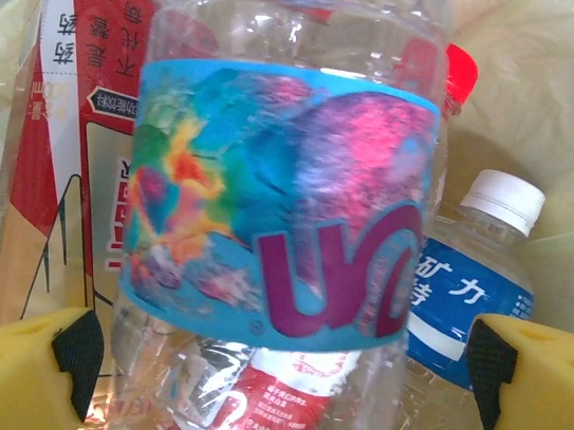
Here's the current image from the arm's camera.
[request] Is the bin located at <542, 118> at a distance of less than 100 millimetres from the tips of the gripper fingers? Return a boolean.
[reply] false
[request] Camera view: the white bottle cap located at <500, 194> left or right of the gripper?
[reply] right
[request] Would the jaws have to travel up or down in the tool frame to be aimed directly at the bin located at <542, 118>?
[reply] up
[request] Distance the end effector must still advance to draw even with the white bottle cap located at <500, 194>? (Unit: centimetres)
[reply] 9 centimetres
